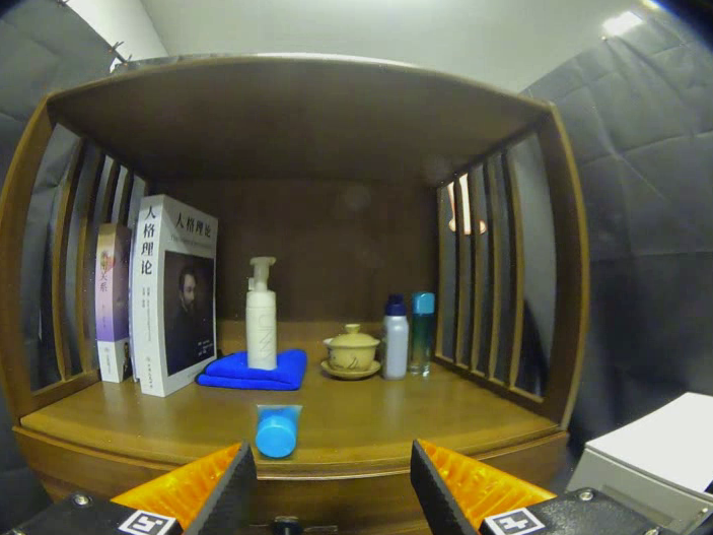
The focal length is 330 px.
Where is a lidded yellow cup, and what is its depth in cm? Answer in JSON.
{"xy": [352, 350], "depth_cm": 46.7}
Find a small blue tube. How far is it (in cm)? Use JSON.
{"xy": [278, 431], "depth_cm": 23.8}
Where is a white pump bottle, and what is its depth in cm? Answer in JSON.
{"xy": [260, 318], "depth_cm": 46.8}
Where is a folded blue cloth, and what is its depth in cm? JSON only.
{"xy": [254, 379], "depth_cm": 42.2}
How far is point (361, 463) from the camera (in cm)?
23.9
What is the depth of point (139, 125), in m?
0.303
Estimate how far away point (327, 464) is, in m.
0.238
